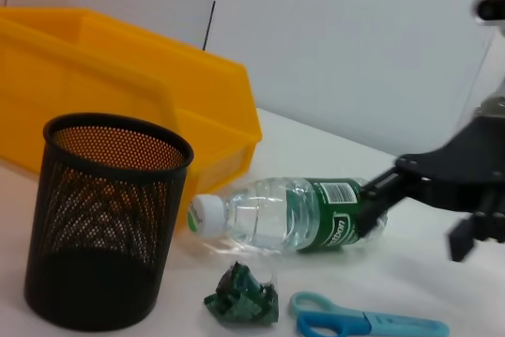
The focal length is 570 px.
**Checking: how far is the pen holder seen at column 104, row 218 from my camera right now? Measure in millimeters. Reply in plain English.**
The z-distance from the camera to the pen holder seen at column 104, row 218 is 308 mm.

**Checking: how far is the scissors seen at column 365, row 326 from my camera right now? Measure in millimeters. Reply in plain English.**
The z-distance from the camera to the scissors seen at column 365, row 326 is 396 mm.

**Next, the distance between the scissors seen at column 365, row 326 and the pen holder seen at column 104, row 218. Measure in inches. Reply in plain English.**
Between the scissors seen at column 365, row 326 and the pen holder seen at column 104, row 218, the distance is 7.6 in.

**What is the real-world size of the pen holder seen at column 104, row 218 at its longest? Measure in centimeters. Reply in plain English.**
The longest visible dimension of the pen holder seen at column 104, row 218 is 13.0 cm.

